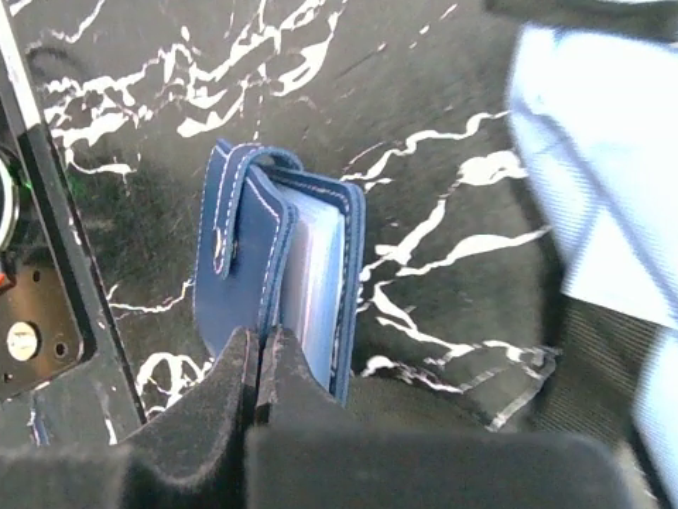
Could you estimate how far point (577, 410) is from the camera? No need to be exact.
19 cm
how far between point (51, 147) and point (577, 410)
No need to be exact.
27 cm
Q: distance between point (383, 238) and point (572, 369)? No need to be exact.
9 cm
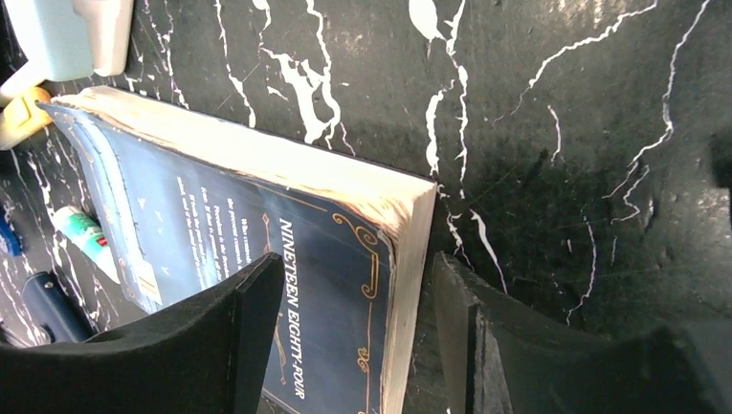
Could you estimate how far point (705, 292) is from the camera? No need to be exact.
11 cm
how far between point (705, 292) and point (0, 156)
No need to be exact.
52 cm
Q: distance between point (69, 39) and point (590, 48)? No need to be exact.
21 cm
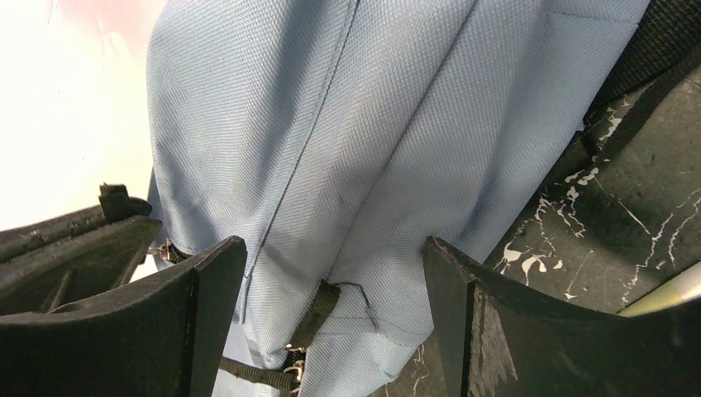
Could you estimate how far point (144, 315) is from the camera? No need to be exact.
8 cm
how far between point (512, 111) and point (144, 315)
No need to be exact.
13 cm
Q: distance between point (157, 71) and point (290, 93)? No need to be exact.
6 cm
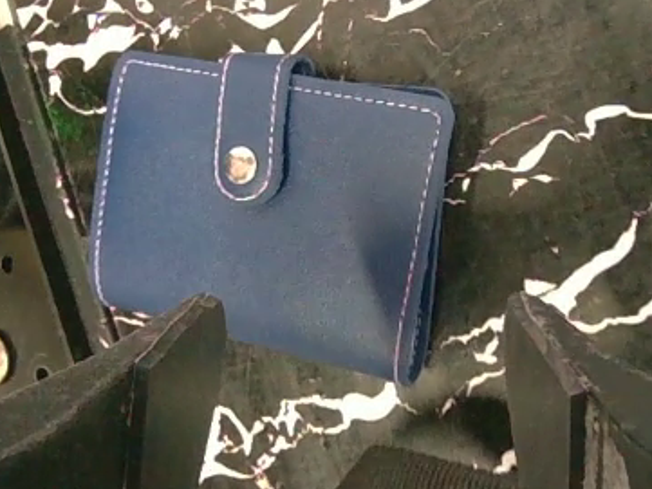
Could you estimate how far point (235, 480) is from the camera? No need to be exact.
24 cm
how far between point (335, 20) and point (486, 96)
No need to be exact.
5 cm
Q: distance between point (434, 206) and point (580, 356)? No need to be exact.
9 cm
